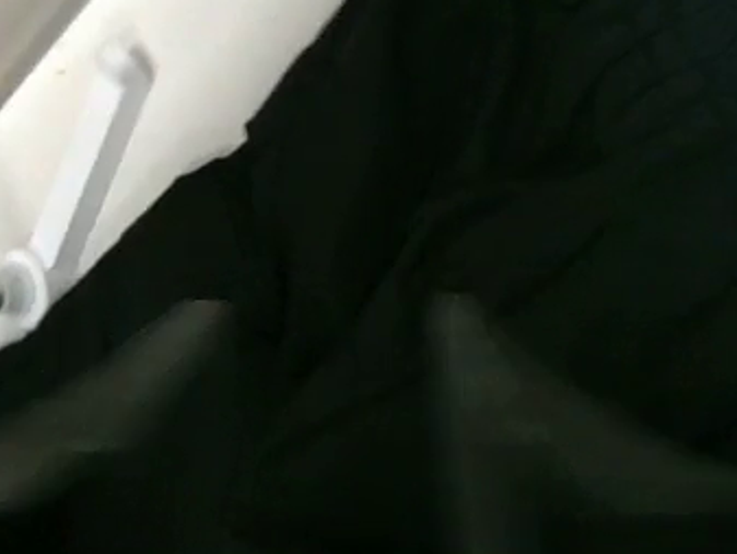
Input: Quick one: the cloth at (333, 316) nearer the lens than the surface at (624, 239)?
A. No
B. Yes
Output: A
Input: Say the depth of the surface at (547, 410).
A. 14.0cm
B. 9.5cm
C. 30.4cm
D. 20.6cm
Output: B
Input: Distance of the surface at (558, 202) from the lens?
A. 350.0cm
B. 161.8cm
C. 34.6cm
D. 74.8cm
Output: C
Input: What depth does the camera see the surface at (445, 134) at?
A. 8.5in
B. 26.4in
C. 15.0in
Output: C
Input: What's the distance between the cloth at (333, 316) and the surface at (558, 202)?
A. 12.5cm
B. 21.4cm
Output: A
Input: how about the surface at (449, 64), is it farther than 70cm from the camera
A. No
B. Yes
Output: A
